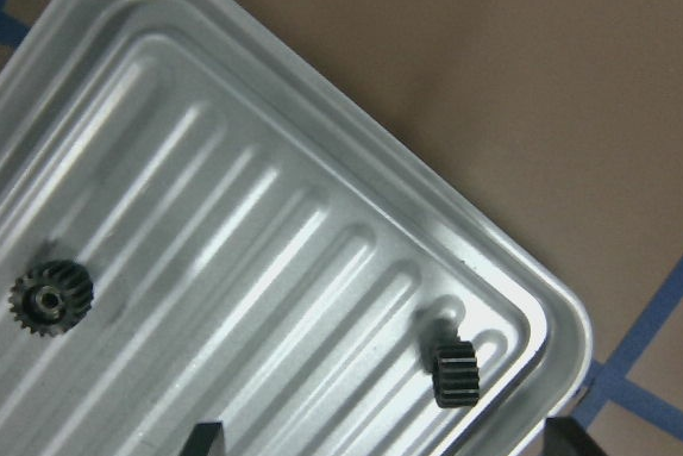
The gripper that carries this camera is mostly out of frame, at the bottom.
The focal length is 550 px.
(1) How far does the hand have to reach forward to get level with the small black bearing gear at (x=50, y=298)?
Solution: Along where the gripper points, the separation between its tips and the small black bearing gear at (x=50, y=298) is 4.8 centimetres.
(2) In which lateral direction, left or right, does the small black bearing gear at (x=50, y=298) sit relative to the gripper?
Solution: In this image, the small black bearing gear at (x=50, y=298) sits on the gripper's left.
